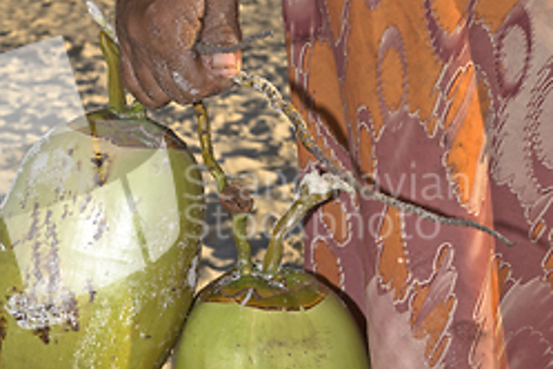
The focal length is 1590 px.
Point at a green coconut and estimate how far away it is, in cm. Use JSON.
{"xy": [85, 281], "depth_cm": 89.3}
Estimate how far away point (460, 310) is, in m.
0.952
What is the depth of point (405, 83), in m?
0.934
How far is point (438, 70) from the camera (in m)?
0.926
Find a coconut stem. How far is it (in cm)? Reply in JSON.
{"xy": [343, 174], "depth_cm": 86.0}
